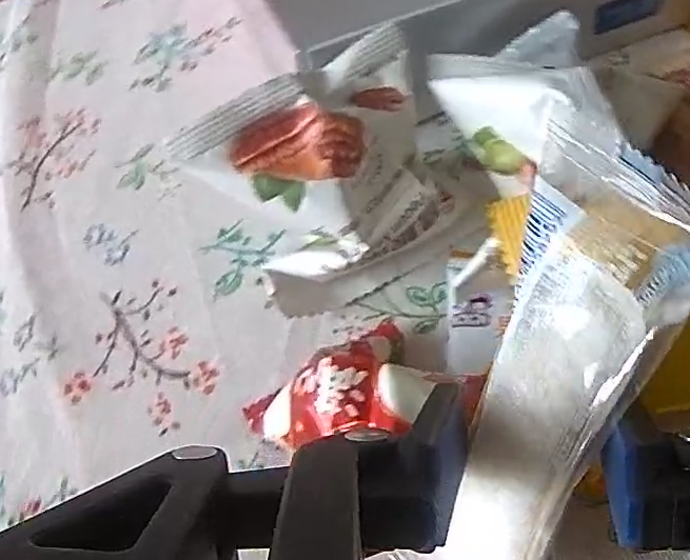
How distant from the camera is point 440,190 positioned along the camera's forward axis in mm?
237

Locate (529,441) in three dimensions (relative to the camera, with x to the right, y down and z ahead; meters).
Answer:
(0.032, 0.030, 0.138)

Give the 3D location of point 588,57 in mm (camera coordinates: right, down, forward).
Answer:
(90, -84, 277)

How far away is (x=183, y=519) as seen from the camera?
0.085 meters

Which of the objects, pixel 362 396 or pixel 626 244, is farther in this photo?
pixel 362 396

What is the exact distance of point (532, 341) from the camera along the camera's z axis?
0.451ft

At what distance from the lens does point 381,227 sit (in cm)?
21.5

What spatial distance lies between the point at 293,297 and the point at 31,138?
16.1 centimetres

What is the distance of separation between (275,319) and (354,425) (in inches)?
2.73

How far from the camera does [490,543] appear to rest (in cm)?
14.5

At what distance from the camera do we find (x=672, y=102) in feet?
0.727

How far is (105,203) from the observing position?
0.949 feet

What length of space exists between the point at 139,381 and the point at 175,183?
8.1 centimetres

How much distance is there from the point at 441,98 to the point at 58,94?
199 mm

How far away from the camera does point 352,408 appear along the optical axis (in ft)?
0.602

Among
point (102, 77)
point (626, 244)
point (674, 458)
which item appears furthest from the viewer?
point (102, 77)

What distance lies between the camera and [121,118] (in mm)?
317

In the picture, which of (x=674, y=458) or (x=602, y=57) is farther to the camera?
(x=602, y=57)

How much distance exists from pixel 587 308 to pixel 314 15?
235 millimetres

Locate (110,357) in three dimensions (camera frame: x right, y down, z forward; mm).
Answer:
(-77, 26, 248)

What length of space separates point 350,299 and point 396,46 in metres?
0.077

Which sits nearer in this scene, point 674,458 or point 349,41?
point 674,458

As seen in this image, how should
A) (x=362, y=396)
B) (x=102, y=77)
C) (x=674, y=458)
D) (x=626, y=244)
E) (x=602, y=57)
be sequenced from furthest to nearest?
(x=102, y=77) → (x=602, y=57) → (x=362, y=396) → (x=626, y=244) → (x=674, y=458)
